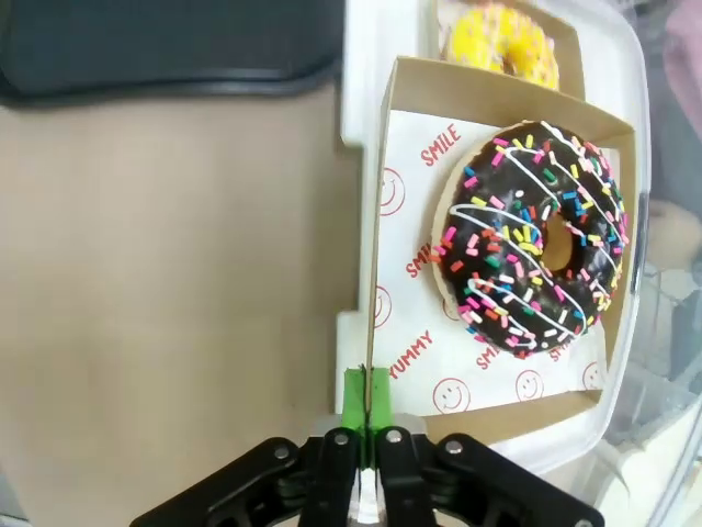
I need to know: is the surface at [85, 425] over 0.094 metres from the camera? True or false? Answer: True
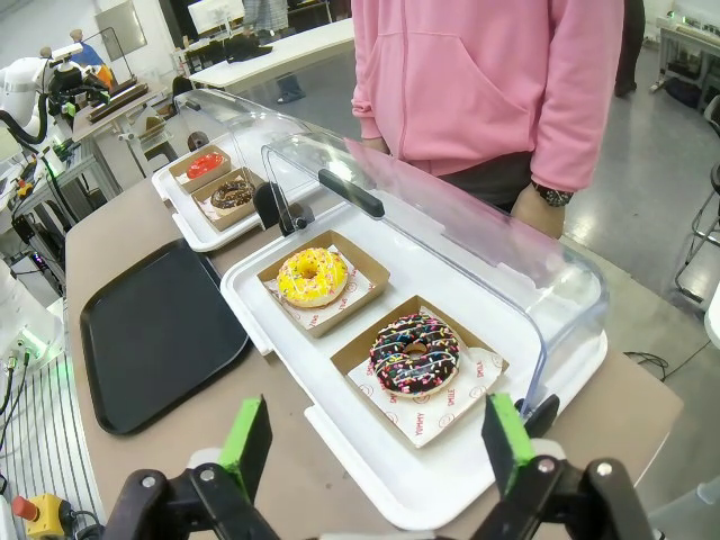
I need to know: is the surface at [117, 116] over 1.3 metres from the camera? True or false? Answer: True
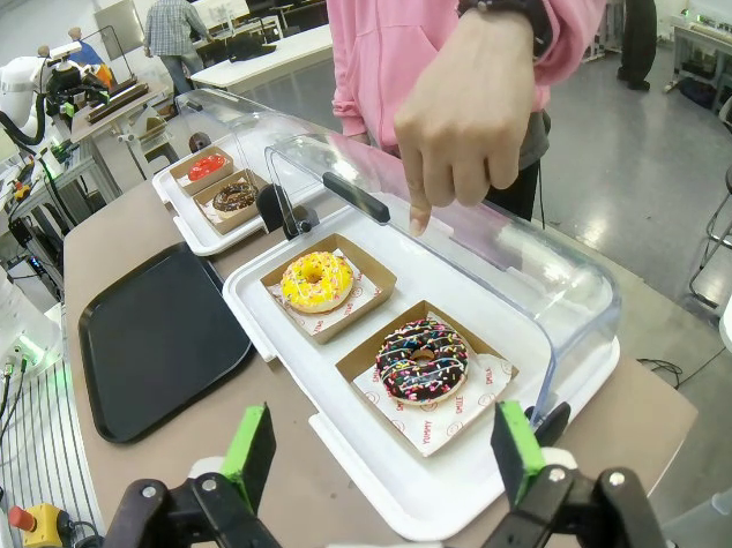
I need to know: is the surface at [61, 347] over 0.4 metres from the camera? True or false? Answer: True
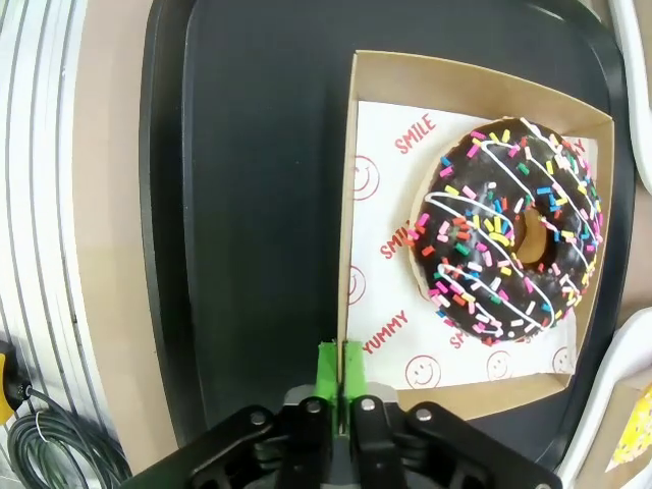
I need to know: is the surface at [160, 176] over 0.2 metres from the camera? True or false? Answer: False
